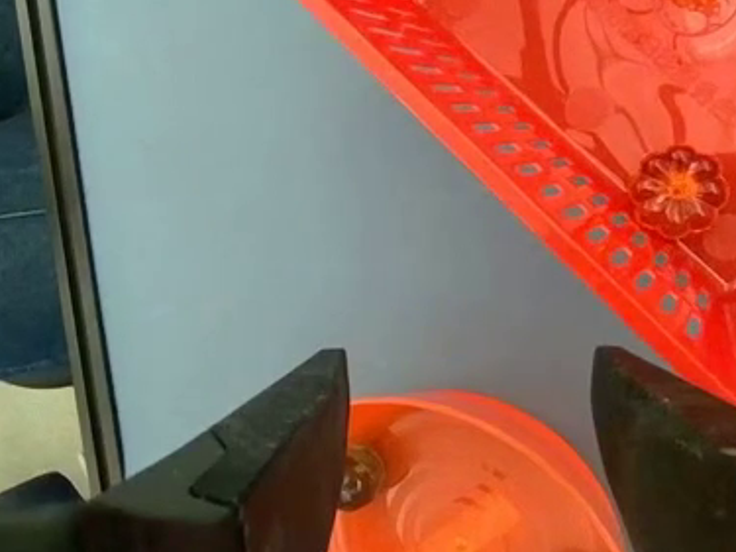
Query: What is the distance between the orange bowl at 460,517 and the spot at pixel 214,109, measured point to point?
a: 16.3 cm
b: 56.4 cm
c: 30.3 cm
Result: a
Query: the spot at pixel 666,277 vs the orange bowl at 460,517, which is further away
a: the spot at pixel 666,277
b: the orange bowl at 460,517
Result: b
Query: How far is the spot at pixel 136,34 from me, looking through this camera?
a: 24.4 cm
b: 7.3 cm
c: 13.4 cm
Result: a
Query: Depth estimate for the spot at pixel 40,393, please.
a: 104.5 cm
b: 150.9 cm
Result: b
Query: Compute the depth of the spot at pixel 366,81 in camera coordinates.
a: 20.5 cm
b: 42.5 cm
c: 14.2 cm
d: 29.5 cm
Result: a
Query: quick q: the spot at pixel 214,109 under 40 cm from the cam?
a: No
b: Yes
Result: b
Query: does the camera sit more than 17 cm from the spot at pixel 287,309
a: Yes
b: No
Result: a
